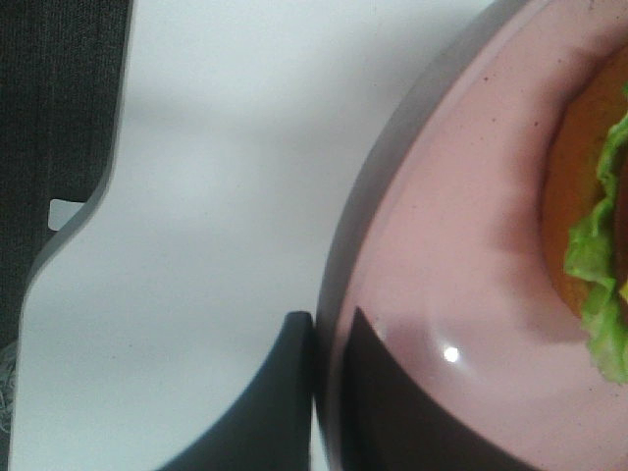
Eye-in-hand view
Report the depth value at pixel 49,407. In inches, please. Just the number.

8.3

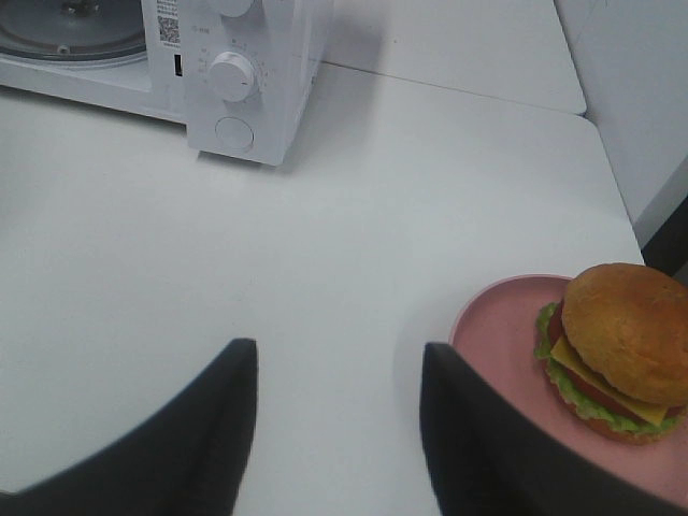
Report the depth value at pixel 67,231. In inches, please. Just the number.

18.1

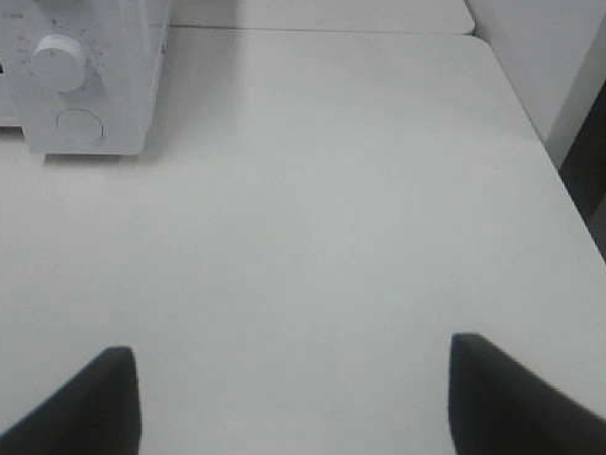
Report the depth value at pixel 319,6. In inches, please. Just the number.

28.6

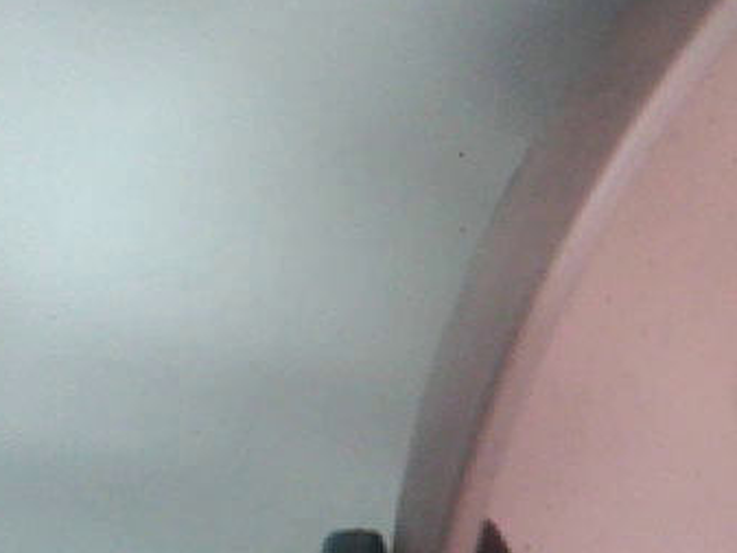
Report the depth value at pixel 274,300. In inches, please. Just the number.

8.6

